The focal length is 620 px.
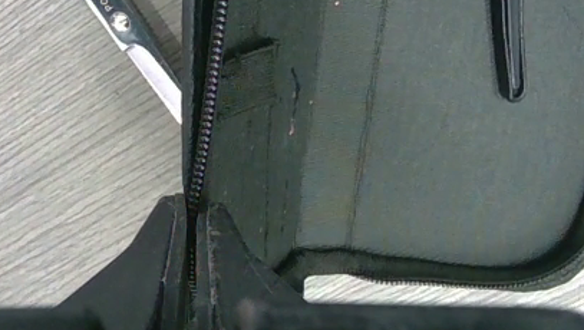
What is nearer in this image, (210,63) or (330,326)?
(330,326)

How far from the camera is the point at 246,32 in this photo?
0.518 feet

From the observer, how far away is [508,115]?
0.224 metres

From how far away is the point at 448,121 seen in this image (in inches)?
8.79

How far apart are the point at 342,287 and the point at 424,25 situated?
10.1cm

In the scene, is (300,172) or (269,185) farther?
(300,172)

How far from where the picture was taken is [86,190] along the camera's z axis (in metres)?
0.231

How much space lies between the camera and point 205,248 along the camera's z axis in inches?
4.55

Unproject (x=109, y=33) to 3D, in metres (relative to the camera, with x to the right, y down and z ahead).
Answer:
(-0.063, -0.045, 0.206)

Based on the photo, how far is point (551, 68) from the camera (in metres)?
0.219

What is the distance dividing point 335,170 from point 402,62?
44 mm

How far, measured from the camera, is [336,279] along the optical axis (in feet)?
0.793

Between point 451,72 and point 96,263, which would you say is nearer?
point 451,72

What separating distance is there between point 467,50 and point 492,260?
7.9 centimetres

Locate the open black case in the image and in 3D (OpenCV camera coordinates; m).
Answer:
[438, 137], at (0.050, -0.010, 0.225)

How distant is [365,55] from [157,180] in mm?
88

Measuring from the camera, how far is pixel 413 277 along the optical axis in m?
0.241

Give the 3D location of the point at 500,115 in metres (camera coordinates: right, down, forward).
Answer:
(0.070, -0.017, 0.223)
